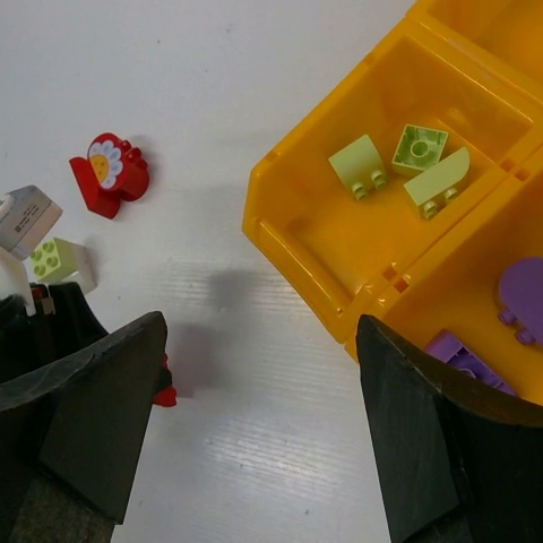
Which half of the photo should I crop off to remove the white tag @ <20, 221>, left or right?
Answer:
left
After exchanging the positions of the red flower brick @ <108, 172> and the white tag @ <20, 221>, would the camera see the white tag @ <20, 221> as the nearer of the two?
Answer:
no
Does reaching the red flower brick @ <108, 172> with the camera take a longer move than reaching the white tag @ <20, 221>?
Answer:
yes
